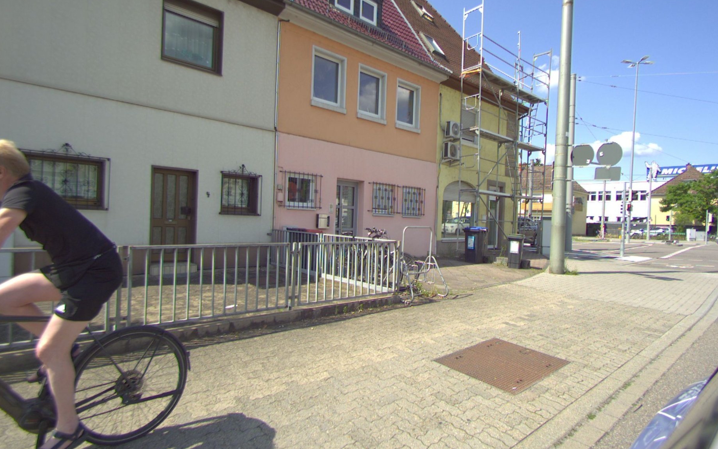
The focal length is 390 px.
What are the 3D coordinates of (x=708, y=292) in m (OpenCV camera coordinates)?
(7.40, 1.39, 8.28)

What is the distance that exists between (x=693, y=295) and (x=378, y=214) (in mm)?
7485

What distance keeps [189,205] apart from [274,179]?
2.05 metres

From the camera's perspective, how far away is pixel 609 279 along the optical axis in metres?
9.51

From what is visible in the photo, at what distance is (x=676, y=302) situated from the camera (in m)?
7.16

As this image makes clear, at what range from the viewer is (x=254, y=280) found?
7582 millimetres

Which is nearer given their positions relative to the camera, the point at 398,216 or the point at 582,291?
the point at 582,291

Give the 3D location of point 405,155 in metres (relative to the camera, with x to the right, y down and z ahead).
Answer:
(1.51, -2.16, 12.64)

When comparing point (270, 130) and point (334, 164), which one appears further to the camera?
point (334, 164)

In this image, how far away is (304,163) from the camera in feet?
33.2

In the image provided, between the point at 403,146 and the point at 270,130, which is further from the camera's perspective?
the point at 403,146

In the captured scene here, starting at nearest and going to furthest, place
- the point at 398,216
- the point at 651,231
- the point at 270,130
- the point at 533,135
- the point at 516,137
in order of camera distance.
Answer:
1. the point at 270,130
2. the point at 398,216
3. the point at 516,137
4. the point at 533,135
5. the point at 651,231

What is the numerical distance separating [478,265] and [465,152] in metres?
5.45

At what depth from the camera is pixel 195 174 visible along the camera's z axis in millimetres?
8380

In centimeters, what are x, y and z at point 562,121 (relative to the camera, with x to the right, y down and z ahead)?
(539, -262, 1029)

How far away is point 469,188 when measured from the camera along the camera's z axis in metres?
13.1

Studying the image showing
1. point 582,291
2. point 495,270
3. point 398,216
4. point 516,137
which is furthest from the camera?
point 516,137

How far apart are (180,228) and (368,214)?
5266mm

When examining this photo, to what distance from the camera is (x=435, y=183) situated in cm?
1360

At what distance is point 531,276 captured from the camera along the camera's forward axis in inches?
369

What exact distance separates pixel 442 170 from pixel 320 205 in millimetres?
5439

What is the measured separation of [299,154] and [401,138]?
3.92 m

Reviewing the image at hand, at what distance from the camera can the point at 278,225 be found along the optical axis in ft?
31.7
